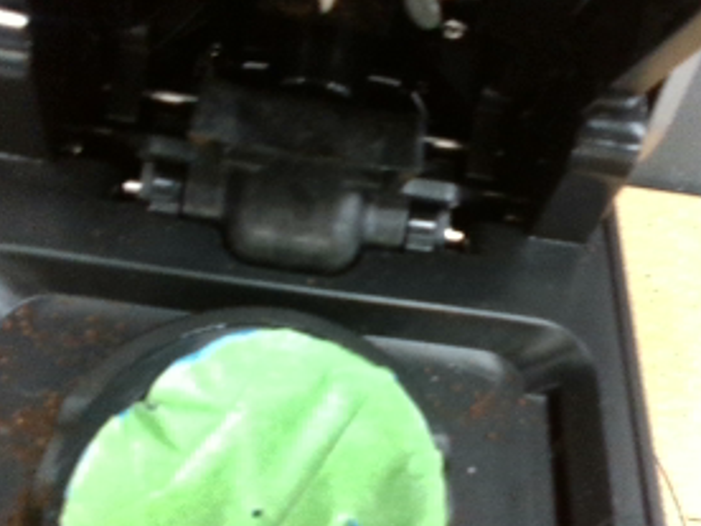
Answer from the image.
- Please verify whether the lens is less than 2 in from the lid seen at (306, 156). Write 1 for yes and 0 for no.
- 0
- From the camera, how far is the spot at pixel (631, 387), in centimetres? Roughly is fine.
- 12 cm.
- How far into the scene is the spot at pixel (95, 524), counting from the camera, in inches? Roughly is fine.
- 4 in.
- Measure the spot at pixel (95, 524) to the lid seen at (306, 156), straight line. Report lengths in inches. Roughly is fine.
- 2 in.
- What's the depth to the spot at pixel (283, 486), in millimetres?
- 110 mm.
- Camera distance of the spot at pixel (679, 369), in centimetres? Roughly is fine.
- 46 cm.
